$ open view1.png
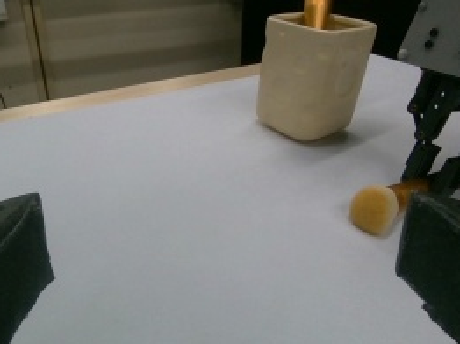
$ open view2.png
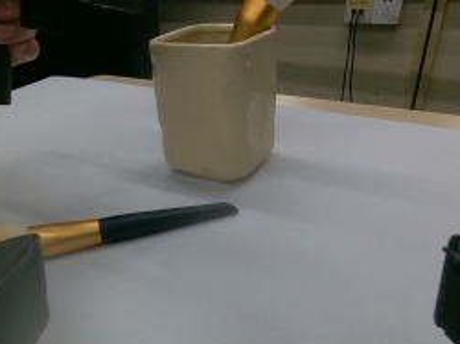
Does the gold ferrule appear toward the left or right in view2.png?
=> left
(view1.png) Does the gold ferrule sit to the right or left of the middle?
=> right
